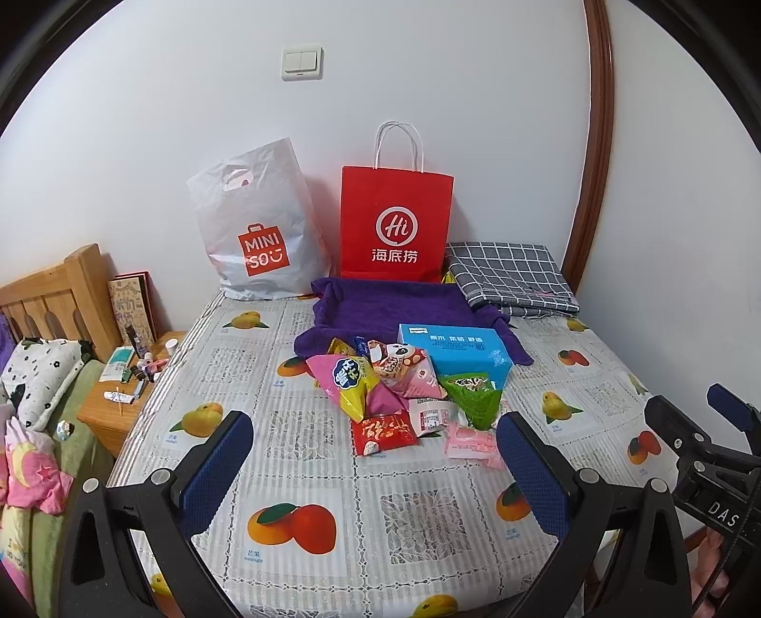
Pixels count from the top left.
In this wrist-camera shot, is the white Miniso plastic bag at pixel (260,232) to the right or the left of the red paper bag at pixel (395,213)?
left
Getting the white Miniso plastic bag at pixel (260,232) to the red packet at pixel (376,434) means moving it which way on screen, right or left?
right
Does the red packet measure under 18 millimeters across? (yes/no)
no
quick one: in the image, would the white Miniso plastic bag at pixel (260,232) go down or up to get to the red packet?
down
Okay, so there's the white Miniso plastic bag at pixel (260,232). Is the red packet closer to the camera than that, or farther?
closer
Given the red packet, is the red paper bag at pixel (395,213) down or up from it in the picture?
up
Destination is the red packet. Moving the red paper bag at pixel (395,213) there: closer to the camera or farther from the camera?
closer
